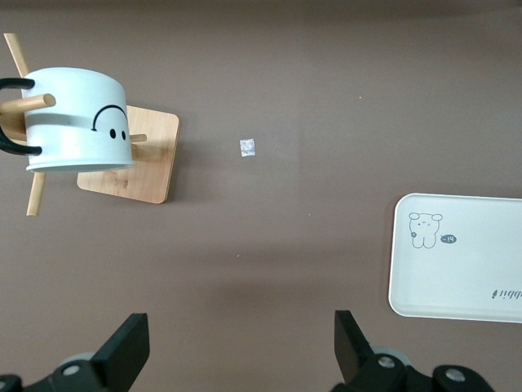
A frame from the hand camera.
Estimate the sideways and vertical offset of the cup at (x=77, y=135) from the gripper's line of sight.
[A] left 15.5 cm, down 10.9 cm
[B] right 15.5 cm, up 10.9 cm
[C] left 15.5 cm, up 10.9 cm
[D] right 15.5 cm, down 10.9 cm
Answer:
[C]
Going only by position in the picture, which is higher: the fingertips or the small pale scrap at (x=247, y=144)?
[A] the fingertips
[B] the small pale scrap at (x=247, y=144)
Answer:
[B]
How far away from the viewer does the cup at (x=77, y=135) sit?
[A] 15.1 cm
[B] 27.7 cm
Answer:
[B]
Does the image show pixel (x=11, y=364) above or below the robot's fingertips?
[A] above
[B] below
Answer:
[B]
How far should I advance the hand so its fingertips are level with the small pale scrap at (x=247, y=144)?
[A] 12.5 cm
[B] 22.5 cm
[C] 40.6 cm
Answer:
[C]
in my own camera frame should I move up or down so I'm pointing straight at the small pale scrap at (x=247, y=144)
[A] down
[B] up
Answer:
[B]
